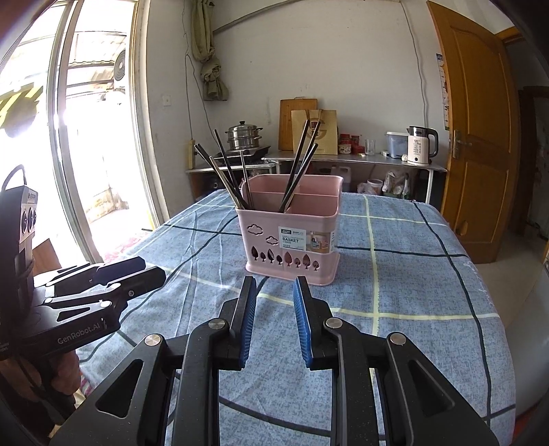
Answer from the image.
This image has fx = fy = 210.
Input: Give the depth of the surface at 365,105 relative to the camera.
Output: About 1.31m.
Input: Depth estimate for the surface at 109,135, please.
Output: About 2.46m.
Input: How far into the scene is the surface at 128,81, counting from the camera?
Output: About 0.96m.
Input: Check whether the distance from the camera to the surface at 245,210 exceeds 0.45m. True or false?
Output: False.
Input: From the camera, how far is the surface at 149,73?
Output: About 0.98m.
Input: does the camera sit more than 1.9m from the surface at 319,63
True or false?
Output: False.
Input: Compute the depth of the surface at 371,119 in camera coordinates.
Output: About 1.34m.
